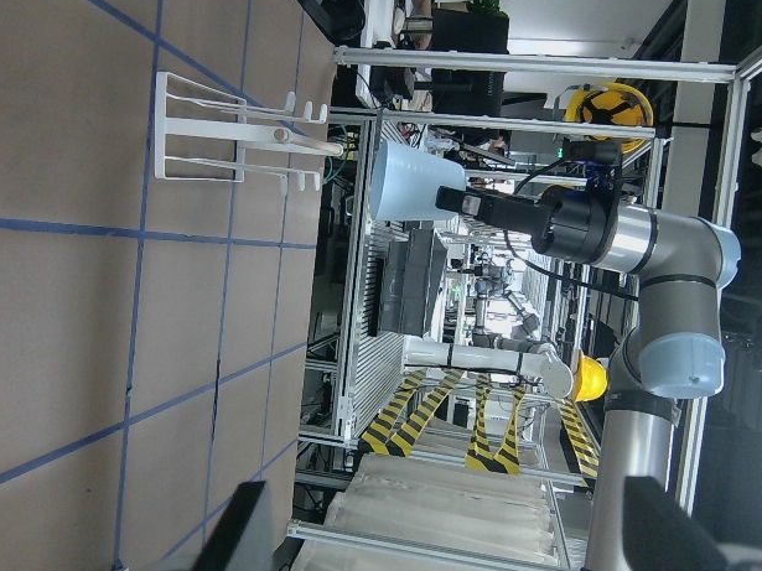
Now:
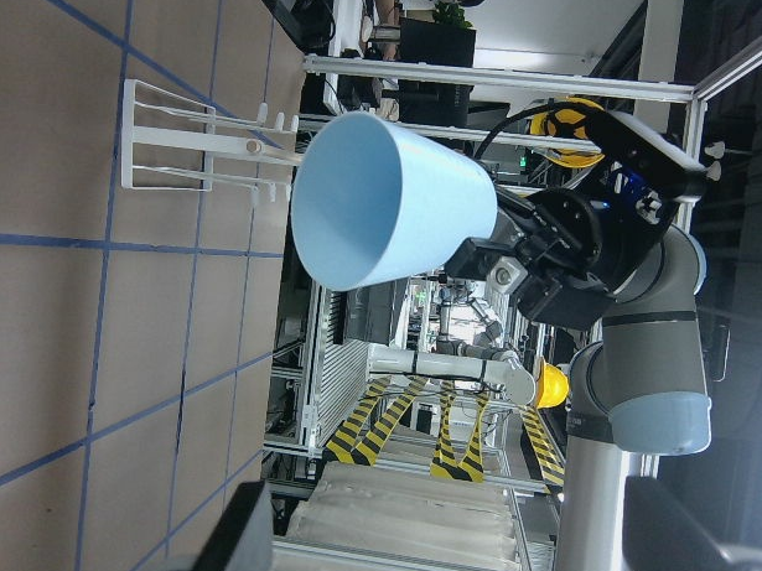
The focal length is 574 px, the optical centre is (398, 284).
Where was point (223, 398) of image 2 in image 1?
[258, 387]
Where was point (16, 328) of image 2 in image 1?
[55, 314]
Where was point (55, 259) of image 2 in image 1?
[91, 247]
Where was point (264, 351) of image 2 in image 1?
[298, 341]
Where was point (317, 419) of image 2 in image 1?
[352, 410]
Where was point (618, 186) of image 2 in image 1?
moved
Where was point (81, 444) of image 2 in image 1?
[118, 427]
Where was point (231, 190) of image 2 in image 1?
[262, 180]
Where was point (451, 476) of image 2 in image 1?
[486, 468]
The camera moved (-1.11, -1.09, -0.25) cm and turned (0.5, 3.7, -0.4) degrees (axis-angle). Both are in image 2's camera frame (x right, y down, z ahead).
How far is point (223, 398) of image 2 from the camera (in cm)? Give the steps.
In image 1: (258, 387)
Lens distortion: small
Corrected for the turn = (258, 387) rotated by (-0.5, -3.7, 0.4) degrees = (217, 393)
Shift in x = 217 − 223 = -6 px, too small to triangulate
Depth ≈ 113.7 cm
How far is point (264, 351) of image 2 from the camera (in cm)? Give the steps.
In image 1: (298, 341)
Lens distortion: small
Corrected for the turn = (298, 341) rotated by (-0.5, -3.7, 0.4) degrees = (259, 346)
Shift in x = 259 − 264 = -5 px, too small to triangulate
Depth ≈ 135.7 cm
